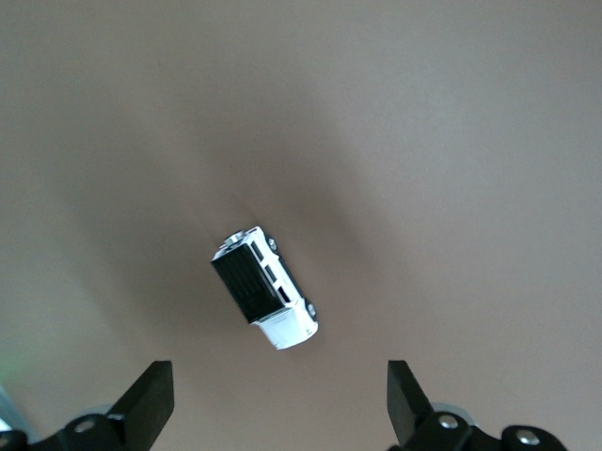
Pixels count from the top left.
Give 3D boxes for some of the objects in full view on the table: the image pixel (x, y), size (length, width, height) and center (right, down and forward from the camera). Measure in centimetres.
- white toy car: [249, 263], [12.3, 5.2, 4.7], [-3.2, 6.1, 36.1] cm

